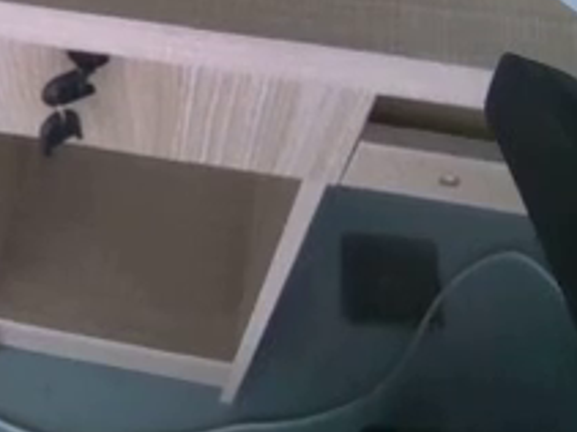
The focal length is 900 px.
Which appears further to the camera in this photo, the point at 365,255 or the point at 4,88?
the point at 365,255

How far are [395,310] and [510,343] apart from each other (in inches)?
5.31

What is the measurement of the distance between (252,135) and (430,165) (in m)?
0.100

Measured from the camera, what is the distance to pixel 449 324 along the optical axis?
1153mm

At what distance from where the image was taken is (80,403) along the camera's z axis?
3.364 feet

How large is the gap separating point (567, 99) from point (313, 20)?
29.9 cm

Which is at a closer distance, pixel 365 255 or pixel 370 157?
pixel 370 157

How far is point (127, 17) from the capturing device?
39.3 cm

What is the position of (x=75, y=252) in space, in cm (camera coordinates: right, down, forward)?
(-23.4, 4.3, 96.2)

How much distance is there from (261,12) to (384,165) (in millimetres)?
151

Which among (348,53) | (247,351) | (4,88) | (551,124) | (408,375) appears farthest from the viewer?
(408,375)

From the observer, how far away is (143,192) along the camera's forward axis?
1.007m

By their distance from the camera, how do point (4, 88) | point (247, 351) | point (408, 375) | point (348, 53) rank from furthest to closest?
point (408, 375), point (247, 351), point (4, 88), point (348, 53)

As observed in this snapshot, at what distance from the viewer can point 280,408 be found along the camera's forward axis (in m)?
1.070

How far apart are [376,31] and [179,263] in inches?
23.76

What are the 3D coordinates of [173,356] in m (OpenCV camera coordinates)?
(-0.123, 0.148, 0.946)

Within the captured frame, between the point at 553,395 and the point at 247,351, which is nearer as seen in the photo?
the point at 247,351

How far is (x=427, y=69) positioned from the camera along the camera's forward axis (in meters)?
0.416

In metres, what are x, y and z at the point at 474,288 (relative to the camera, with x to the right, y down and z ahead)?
(0.213, 0.085, 1.177)

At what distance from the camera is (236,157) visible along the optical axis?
1.727 ft

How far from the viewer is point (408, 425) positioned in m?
1.093

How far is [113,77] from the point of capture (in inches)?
17.93

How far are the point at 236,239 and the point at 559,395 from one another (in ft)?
1.379
